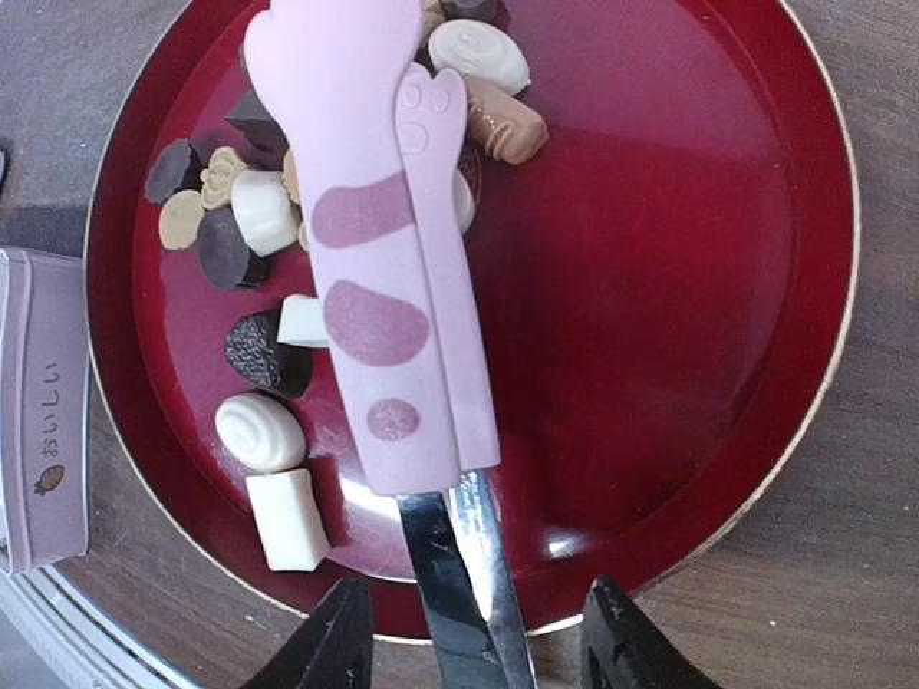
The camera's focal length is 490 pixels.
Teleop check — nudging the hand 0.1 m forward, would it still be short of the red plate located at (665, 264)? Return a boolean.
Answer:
false
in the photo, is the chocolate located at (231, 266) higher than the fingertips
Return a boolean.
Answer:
True.
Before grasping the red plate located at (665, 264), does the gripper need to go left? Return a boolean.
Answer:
false
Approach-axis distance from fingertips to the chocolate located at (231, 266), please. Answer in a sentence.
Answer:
The fingertips would draw level with the chocolate located at (231, 266) after a forward move of 3.7 in.
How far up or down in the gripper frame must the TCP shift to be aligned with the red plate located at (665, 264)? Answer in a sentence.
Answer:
The gripper's vertical error to the red plate located at (665, 264), expressed in its own frame, is 2.1 in up.
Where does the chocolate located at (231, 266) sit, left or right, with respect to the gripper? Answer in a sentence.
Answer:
To grasp the chocolate located at (231, 266), the jaws have to slide left.
